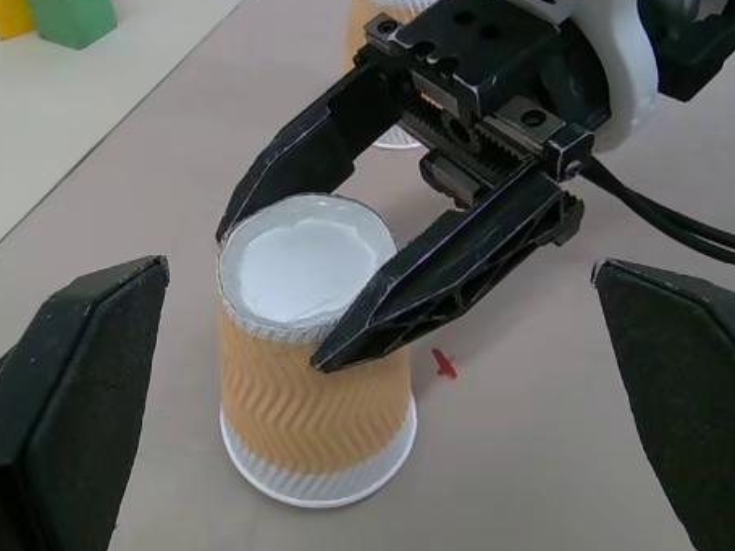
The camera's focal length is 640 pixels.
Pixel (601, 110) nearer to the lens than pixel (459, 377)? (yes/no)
yes
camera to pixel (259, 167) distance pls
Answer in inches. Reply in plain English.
The camera sees pixel (259, 167) at a depth of 8.0in.
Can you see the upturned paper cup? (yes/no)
yes
